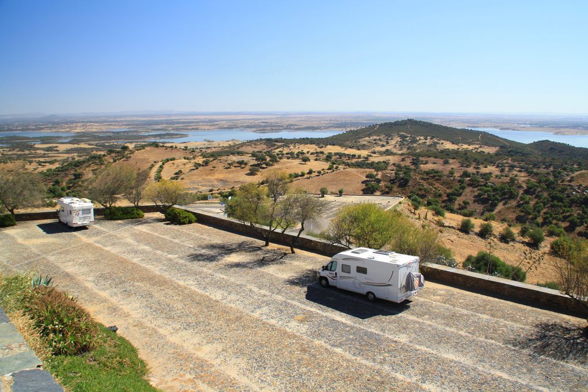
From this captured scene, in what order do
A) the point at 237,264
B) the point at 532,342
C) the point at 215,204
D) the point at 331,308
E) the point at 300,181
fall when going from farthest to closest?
the point at 300,181, the point at 215,204, the point at 237,264, the point at 331,308, the point at 532,342

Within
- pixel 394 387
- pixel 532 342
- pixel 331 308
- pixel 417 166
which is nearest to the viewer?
pixel 394 387

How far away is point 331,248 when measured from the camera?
17.2m

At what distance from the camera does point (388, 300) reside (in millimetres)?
11445

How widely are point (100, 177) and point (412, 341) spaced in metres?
27.5

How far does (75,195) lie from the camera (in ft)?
128

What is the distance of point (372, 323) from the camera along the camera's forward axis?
34.2ft

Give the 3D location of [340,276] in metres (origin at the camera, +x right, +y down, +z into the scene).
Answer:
(1.60, 2.74, 12.61)

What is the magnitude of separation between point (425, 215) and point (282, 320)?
25749 millimetres

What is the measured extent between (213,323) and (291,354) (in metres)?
2.79

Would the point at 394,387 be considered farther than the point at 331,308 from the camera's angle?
No

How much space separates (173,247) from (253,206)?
15.2 feet

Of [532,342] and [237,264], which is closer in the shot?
[532,342]

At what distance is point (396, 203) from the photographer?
35.7 metres

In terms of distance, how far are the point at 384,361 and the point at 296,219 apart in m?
9.81

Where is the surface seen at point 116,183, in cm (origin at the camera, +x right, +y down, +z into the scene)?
(-1302, -91, 2714)

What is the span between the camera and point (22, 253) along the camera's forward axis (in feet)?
58.5

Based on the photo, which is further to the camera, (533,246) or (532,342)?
(533,246)

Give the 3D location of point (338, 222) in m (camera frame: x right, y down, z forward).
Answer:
(1.90, 1.16, 15.93)

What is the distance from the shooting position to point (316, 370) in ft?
26.8

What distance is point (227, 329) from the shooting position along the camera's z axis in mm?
10148

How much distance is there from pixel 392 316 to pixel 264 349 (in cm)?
402

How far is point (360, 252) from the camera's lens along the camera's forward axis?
1264 centimetres
